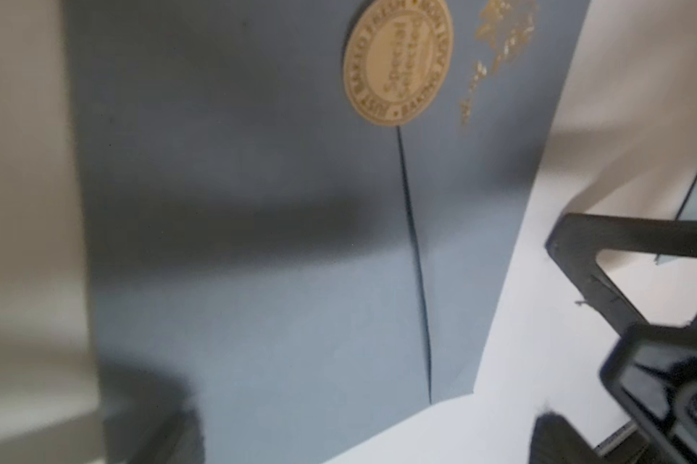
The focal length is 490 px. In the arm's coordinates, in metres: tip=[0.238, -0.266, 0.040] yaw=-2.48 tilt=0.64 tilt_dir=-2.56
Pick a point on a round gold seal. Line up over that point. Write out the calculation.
Round gold seal: pixel (396, 59)
Spot straight below the gripper: (298, 343)
Offset right in the image ~ 0.025 m
Offset up in the image ~ 0.062 m
Image right, in the arm's axes = (cos(yaw), sin(yaw)) = (cos(-2.48), sin(-2.48)) = (-0.789, -0.614)
Image up, in the arm's axes = (-sin(yaw), cos(yaw)) = (0.614, -0.789)
Move = offset right * image right + offset up * image up = 0.025 * (-0.789, -0.614) + 0.062 * (0.614, -0.789) = (0.018, -0.064) m
Target = tip + move = (0.238, -0.266) + (0.018, -0.064) = (0.256, -0.330) m
Distance to move = sqrt(0.018**2 + (-0.064)**2) = 0.066 m
Lined up to begin with (within 0.02 m)? 0.066 >= 0.02, so no
